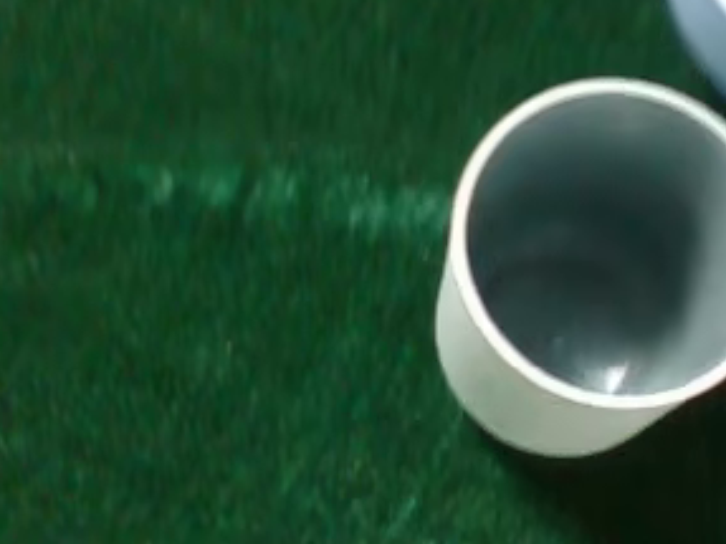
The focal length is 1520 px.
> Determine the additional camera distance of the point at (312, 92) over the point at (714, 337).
Around 81 mm.
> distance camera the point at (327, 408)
Around 419 mm.
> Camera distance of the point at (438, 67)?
Around 443 mm.
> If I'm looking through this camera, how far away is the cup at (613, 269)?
Around 418 mm.
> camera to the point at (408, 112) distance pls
Around 439 mm.
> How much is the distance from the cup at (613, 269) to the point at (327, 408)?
Around 87 mm.
